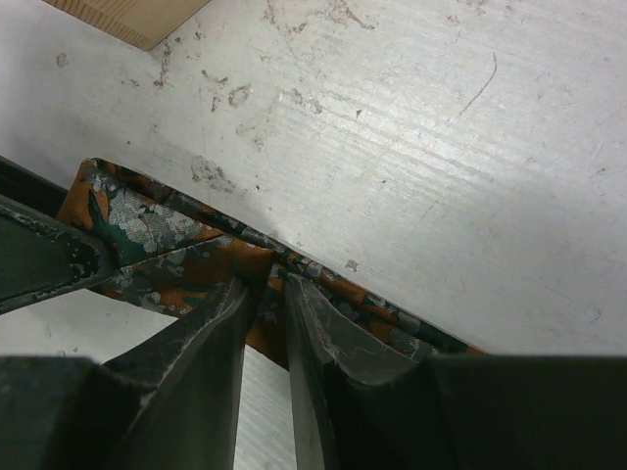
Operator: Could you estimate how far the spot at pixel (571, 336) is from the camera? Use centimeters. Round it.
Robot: Close to 13 centimeters.
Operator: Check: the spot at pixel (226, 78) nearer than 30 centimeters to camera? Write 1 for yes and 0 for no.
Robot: 1
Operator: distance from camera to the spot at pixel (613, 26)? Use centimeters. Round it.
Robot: 12 centimeters from the camera.
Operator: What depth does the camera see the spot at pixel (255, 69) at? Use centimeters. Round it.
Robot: It's about 16 centimeters away.
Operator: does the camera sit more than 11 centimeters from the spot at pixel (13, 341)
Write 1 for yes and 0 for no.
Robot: 1
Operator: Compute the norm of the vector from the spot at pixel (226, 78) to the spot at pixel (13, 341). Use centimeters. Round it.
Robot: approx 18 centimeters
